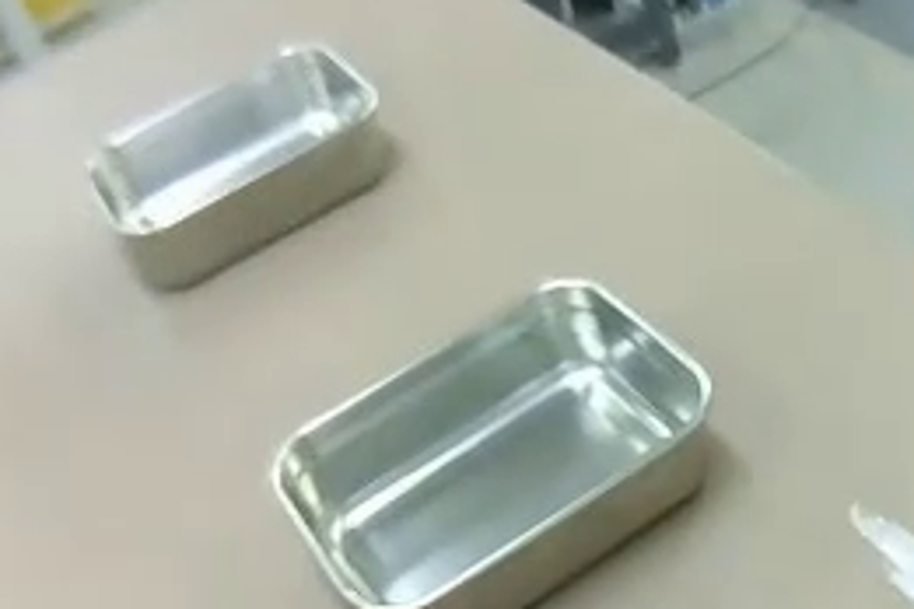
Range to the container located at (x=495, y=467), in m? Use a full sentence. In this image, the depth of the container located at (x=495, y=467) is roughly 0.618 m.
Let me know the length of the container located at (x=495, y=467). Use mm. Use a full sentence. The actual length of the container located at (x=495, y=467) is close to 195 mm.
